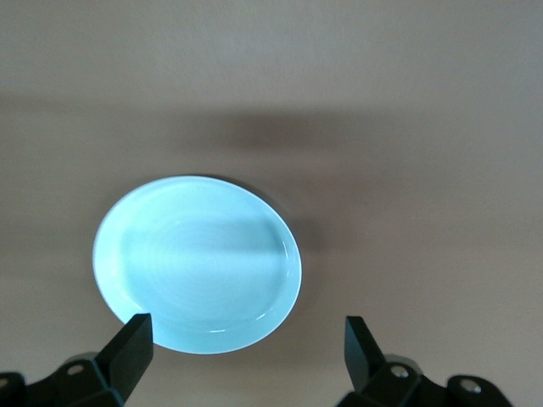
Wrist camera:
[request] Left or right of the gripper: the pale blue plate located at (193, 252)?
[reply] left
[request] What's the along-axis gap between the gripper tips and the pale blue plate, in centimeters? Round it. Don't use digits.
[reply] fourteen centimetres
